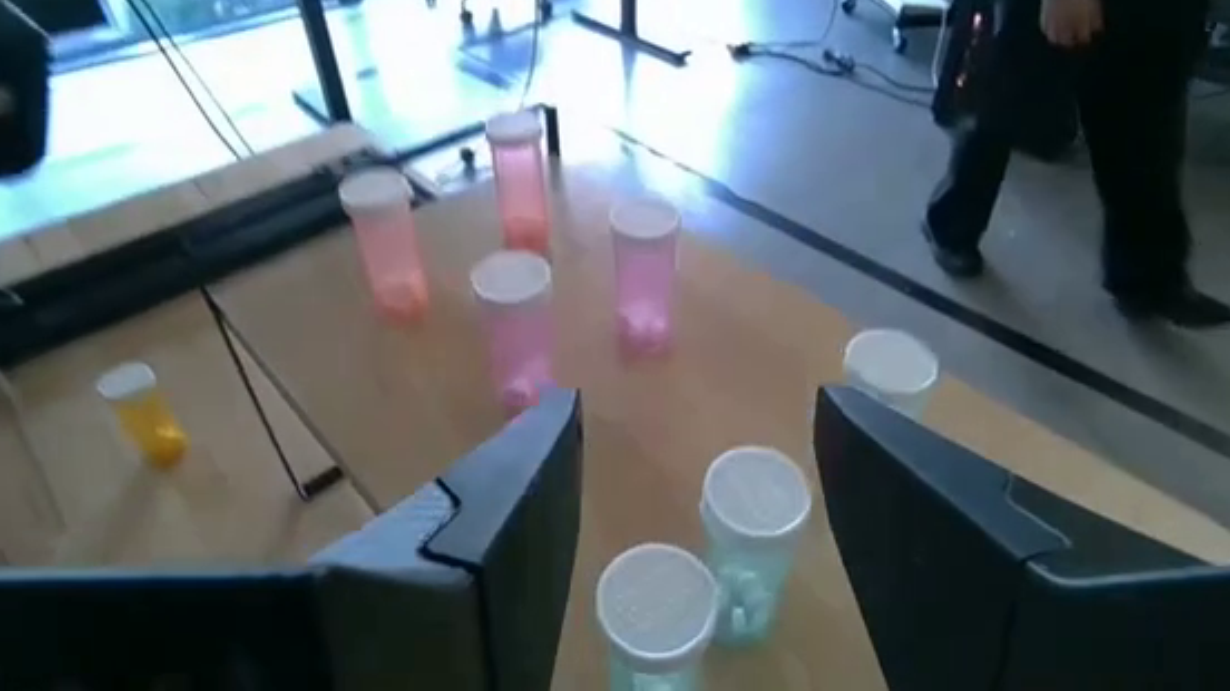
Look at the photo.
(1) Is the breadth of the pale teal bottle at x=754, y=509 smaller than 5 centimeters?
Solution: yes
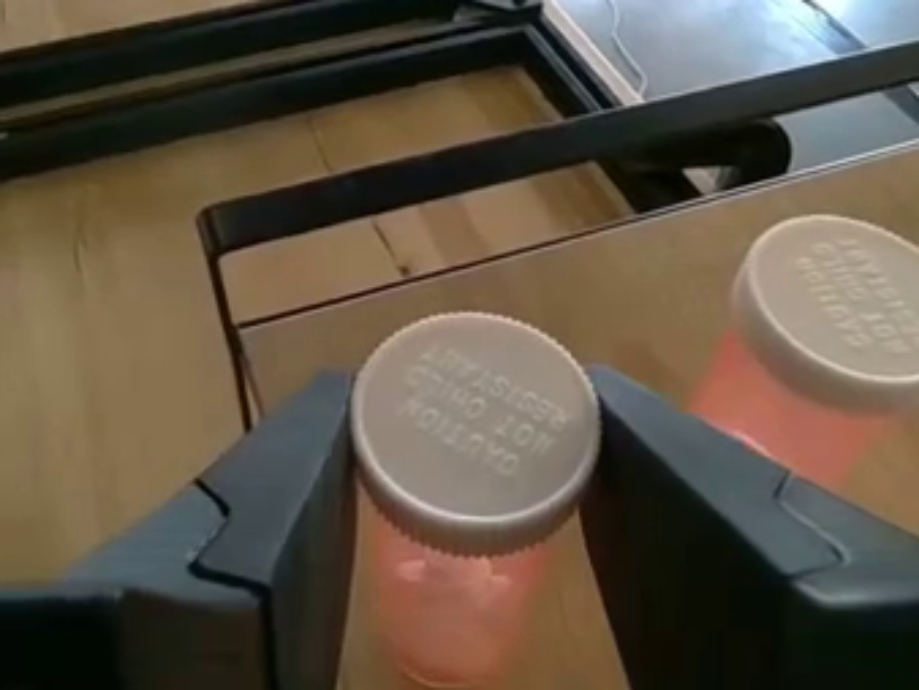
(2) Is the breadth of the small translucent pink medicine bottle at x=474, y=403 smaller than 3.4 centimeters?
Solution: yes
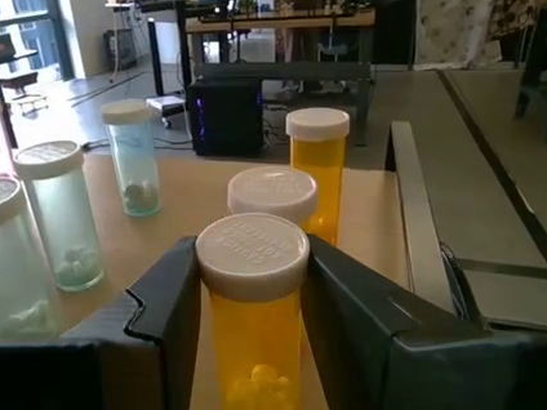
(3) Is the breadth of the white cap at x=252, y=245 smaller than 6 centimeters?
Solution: yes
